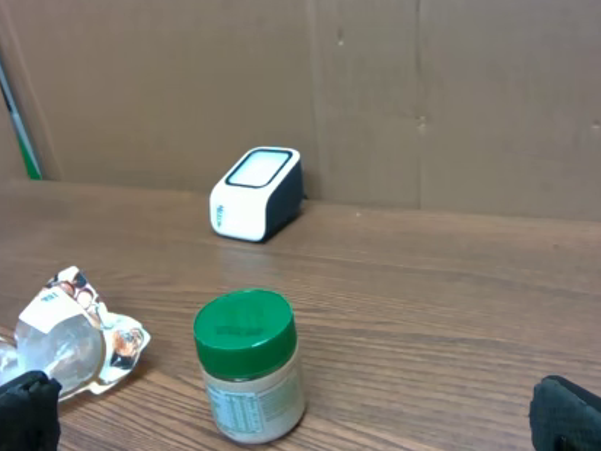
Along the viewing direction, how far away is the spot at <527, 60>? Roughly 519mm
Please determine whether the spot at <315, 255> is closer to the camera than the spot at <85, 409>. No
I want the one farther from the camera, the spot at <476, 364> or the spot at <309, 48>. The spot at <309, 48>
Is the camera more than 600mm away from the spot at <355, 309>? No
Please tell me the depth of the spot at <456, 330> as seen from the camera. Roughly 404mm
